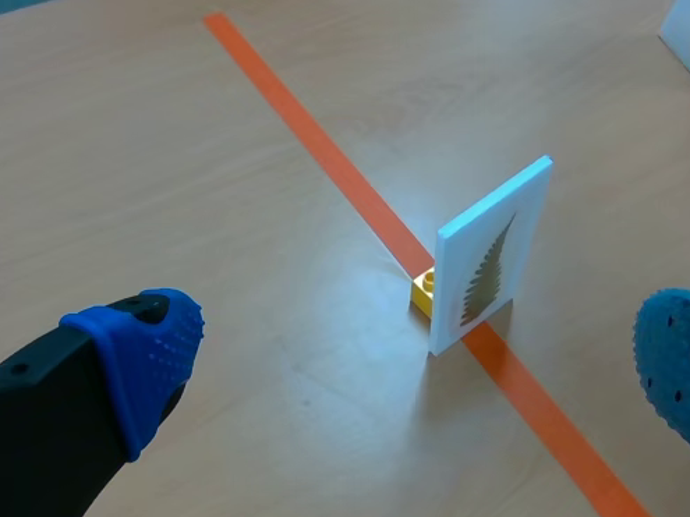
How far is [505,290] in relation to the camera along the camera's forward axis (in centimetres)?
29.5

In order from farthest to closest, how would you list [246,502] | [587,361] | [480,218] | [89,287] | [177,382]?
[89,287]
[587,361]
[246,502]
[480,218]
[177,382]

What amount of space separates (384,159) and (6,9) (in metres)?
0.761

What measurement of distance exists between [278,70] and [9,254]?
228 mm

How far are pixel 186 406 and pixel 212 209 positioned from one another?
5.14 inches

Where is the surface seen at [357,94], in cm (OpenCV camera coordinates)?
(1.0, -12.3, 41.6)

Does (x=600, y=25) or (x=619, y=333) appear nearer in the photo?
(x=619, y=333)

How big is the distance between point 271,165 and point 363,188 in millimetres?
66

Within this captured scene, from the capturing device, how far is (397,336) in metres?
0.304

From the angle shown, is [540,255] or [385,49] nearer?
[540,255]

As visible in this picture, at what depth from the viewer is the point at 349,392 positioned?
0.287 m

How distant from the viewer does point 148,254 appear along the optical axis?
0.342m

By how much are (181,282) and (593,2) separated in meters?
0.420

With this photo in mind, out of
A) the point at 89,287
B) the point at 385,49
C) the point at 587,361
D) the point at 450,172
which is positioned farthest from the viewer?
the point at 385,49

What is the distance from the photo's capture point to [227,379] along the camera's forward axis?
294mm

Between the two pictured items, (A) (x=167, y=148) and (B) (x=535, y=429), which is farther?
(A) (x=167, y=148)

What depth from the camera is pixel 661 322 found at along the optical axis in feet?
0.289

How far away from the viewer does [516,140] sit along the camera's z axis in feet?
1.265

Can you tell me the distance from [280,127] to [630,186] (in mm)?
244

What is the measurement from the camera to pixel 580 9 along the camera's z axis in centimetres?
46.9

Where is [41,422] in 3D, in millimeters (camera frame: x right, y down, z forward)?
(-40, 22, 74)

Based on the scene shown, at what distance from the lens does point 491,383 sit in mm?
286

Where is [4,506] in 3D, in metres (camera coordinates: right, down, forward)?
(-0.042, 0.031, 0.068)
